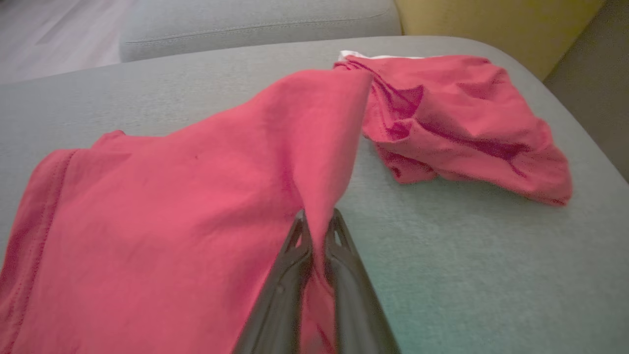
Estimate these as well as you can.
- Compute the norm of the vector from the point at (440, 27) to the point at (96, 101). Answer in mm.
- Looks like 510 millimeters.
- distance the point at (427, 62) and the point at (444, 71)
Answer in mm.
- I get 20 millimeters.
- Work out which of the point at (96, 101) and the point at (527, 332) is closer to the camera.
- I'd say the point at (527, 332).
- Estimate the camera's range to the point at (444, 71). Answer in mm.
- That's 203 millimeters.
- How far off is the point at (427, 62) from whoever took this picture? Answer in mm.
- The depth is 215 millimeters.
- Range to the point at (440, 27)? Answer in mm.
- Somewhere near 404 millimeters.
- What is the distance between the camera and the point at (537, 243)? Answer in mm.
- I'd estimate 163 millimeters.
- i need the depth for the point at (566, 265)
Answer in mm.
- 156 millimeters.
